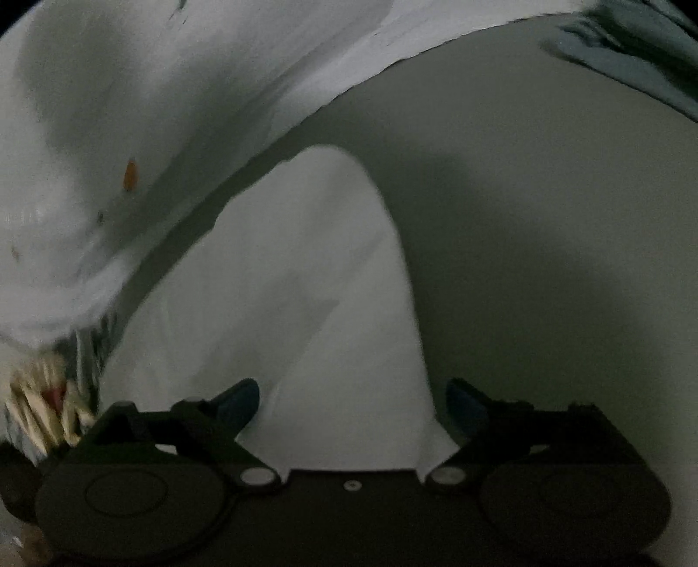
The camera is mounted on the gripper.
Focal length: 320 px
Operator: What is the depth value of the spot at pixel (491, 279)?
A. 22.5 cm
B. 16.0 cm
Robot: B
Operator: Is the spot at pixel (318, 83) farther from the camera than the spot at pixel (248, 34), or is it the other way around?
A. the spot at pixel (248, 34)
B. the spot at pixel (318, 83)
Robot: B
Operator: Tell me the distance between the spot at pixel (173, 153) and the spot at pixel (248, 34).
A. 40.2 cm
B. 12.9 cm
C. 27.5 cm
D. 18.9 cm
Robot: D
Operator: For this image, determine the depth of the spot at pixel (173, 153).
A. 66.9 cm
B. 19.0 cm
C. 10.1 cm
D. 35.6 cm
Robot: D
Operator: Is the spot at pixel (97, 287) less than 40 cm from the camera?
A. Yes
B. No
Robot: B
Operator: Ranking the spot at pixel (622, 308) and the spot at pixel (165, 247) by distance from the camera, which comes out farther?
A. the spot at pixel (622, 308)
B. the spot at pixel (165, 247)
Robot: B
